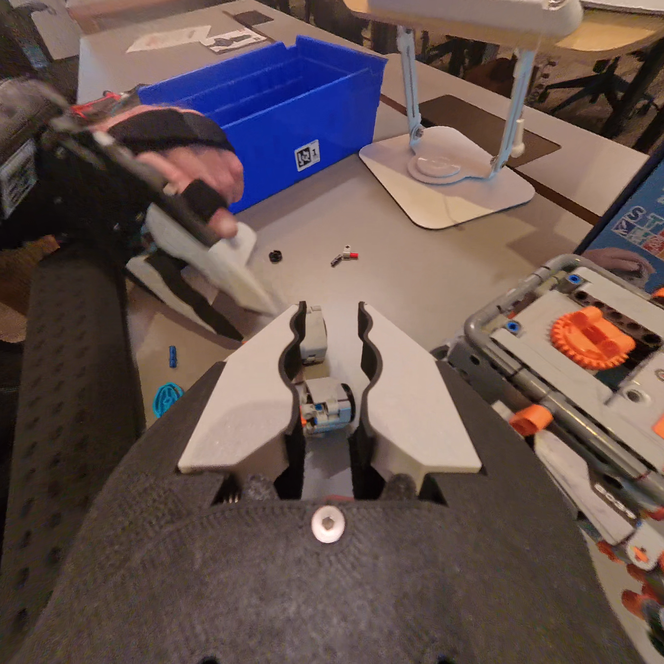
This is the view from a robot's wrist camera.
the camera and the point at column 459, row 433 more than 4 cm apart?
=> yes
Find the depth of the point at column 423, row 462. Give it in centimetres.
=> 6.3
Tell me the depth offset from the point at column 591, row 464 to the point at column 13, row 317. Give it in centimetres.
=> 121.7
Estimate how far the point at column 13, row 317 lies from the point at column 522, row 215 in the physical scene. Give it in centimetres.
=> 201.1
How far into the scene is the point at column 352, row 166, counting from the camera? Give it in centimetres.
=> 43.0
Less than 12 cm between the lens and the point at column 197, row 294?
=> no
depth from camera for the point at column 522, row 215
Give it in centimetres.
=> 34.0
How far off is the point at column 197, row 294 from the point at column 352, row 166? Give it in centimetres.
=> 33.2
